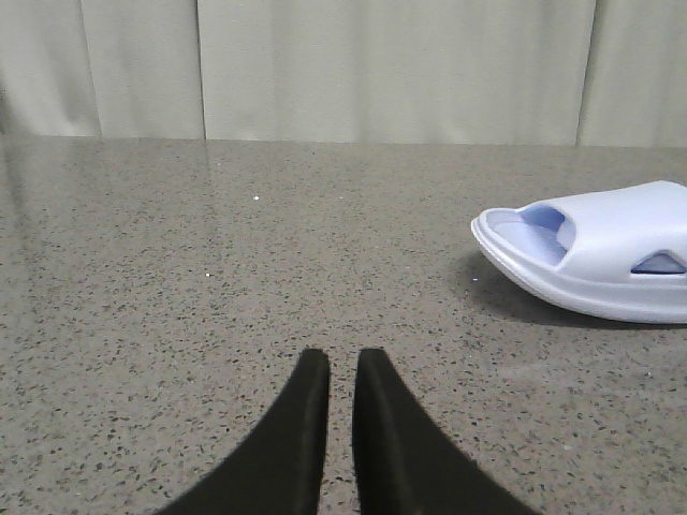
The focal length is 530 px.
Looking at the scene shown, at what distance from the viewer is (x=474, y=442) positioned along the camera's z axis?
0.688 ft

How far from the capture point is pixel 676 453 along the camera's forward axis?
20.7 cm

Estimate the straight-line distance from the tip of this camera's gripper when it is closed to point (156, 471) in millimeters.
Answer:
116

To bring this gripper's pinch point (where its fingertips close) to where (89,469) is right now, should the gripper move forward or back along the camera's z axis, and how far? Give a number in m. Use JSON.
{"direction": "forward", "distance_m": 0.078}

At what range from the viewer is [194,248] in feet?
1.185

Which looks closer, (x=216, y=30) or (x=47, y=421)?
(x=47, y=421)

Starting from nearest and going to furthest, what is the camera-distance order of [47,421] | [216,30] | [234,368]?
[47,421] → [234,368] → [216,30]

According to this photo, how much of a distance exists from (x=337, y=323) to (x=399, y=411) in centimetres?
19.7

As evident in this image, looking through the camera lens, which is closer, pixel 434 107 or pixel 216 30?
pixel 216 30

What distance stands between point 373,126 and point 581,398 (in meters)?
0.446

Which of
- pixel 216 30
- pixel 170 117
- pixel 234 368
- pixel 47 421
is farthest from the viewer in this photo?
pixel 170 117

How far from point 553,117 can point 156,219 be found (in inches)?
18.13

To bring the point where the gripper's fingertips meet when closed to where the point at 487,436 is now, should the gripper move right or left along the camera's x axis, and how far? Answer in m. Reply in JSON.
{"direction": "right", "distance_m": 0.058}

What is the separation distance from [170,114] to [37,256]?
1.005 feet

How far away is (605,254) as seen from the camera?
0.266m

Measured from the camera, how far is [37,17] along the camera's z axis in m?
0.571

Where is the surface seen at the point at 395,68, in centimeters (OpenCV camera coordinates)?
(5.8, -19.0, 59.9)

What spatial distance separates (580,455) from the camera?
20.5 centimetres

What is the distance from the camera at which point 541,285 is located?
0.272 meters

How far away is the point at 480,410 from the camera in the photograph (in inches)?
8.89

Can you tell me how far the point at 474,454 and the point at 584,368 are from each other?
82 millimetres

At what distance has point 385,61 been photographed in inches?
23.44

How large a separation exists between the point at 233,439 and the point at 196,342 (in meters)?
0.069

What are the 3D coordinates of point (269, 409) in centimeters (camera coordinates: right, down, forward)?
(-1.2, 2.8, 8.6)

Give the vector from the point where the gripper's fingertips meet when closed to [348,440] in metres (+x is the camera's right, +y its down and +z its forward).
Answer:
(0.002, 0.047, 0.093)

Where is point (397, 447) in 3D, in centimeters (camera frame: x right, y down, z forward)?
(0.8, 3.0, 7.6)

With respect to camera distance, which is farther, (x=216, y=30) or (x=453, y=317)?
(x=216, y=30)
